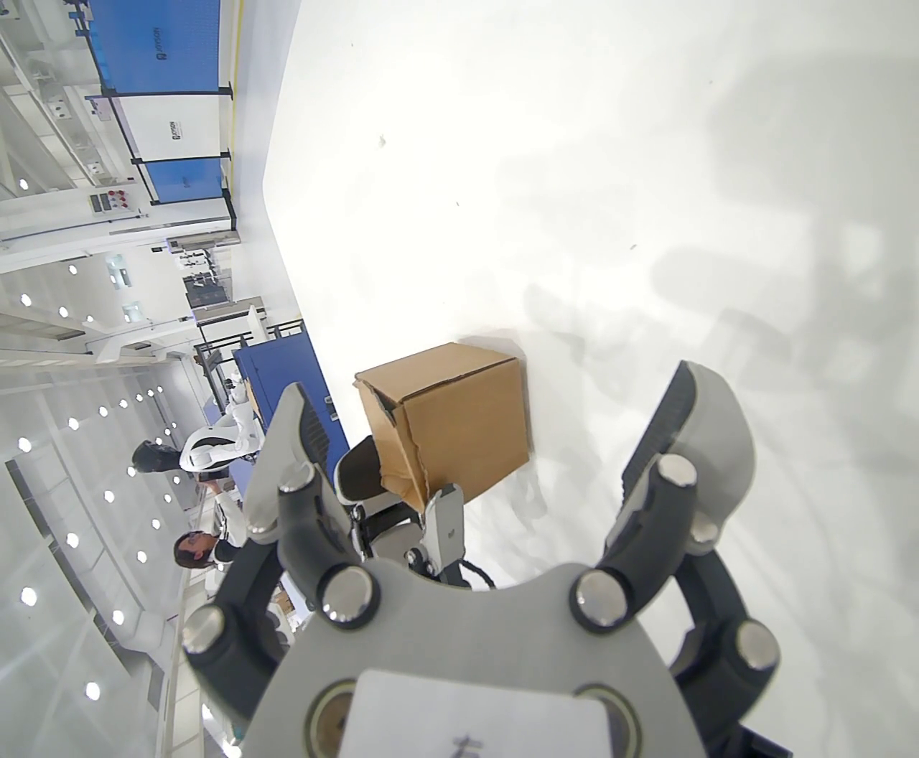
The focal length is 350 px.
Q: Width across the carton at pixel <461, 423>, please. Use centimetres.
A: I'd put it at 10.2 centimetres.
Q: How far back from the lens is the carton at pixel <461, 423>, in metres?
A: It's 0.200 metres away.
